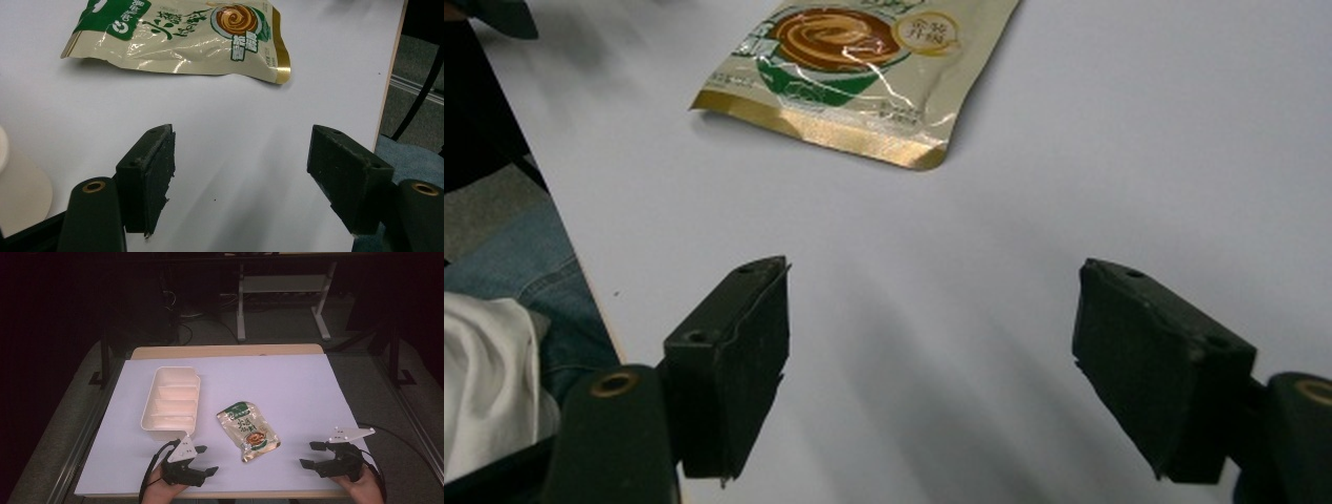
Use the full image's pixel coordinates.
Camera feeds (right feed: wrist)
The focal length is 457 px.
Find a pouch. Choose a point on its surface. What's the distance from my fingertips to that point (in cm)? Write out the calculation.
Where the fingertips would meet: at (922, 277), depth ≈ 11.2 cm
Pouch: at (864, 72), depth ≈ 18.1 cm
Ahead = object depth − fingertip depth = 18.1 − 11.2 = 6.9 cm
Right of the fingertips ≈ -1.8 cm
Down from the fingertips ≈ -7.8 cm
Distance = √(ahead² + right² + down²) = √(6.9² + (-1.8)² + (-7.8)²) = 10.6 cm
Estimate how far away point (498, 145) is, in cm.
105.0
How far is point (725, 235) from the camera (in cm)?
17.5
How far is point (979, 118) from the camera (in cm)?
17.7
